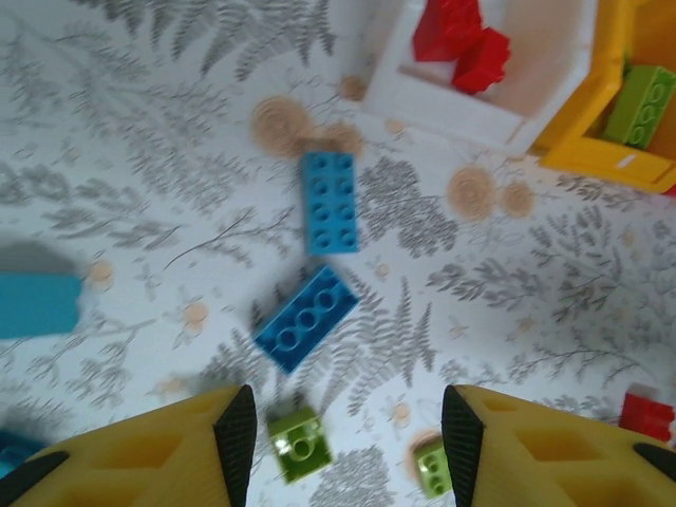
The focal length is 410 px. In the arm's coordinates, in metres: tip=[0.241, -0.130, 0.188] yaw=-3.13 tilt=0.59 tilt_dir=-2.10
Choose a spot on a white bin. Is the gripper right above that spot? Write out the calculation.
White bin: pixel (550, 32)
Spot straight below the gripper: (261, 325)
Error right in the picture: about 0.180 m
Error up in the picture: about 0.183 m
Picture right, in the arm's axes = (cos(yaw), sin(yaw)) = (cos(-3.13), sin(-3.13)) = (-1.000, -0.012)
Picture up, in the arm's axes = (-sin(yaw), cos(yaw)) = (0.012, -1.000)
Move = error right * picture right + error up * picture up = 0.180 * (-1.000, -0.012) + 0.183 * (0.012, -1.000) = (-0.178, -0.185) m
New position = tip + move = (0.241, -0.130) + (-0.178, -0.185) = (0.063, -0.315) m
Length of the move = sqrt((-0.178)^2 + (-0.185)^2) = 0.257 m
Lined up (within 0.02 m)? 0.257 >= 0.02, so no
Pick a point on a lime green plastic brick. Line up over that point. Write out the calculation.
Lime green plastic brick: pixel (297, 435)
Spot straight below the gripper: (261, 325)
Error right in the picture: about 0.020 m
Error up in the picture: about -0.067 m
Picture right, in the arm's axes = (cos(yaw), sin(yaw)) = (cos(-3.13), sin(-3.13)) = (-1.000, -0.012)
Picture up, in the arm's axes = (-sin(yaw), cos(yaw)) = (0.012, -1.000)
Move = error right * picture right + error up * picture up = 0.020 * (-1.000, -0.012) + (-0.067) * (0.012, -1.000) = (-0.021, 0.067) m
New position = tip + move = (0.241, -0.130) + (-0.021, 0.067) = (0.220, -0.063) m
Length of the move = sqrt((-0.021)^2 + 0.067^2) = 0.070 m
Lined up to begin with (within 0.02 m)? 0.070 >= 0.02, so no
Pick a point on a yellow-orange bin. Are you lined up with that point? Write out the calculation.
Yellow-orange bin: pixel (651, 34)
Spot straight below the gripper: (261, 325)
Error right in the picture: about 0.324 m
Error up in the picture: about 0.225 m
Picture right, in the arm's axes = (cos(yaw), sin(yaw)) = (cos(-3.13), sin(-3.13)) = (-1.000, -0.012)
Picture up, in the arm's axes = (-sin(yaw), cos(yaw)) = (0.012, -1.000)
Move = error right * picture right + error up * picture up = 0.324 * (-1.000, -0.012) + 0.225 * (0.012, -1.000) = (-0.321, -0.229) m
New position = tip + move = (0.241, -0.130) + (-0.321, -0.229) = (-0.080, -0.359) m
Length of the move = sqrt((-0.321)^2 + (-0.229)^2) = 0.394 m
Lined up (within 0.02 m)? 0.394 >= 0.02, so no
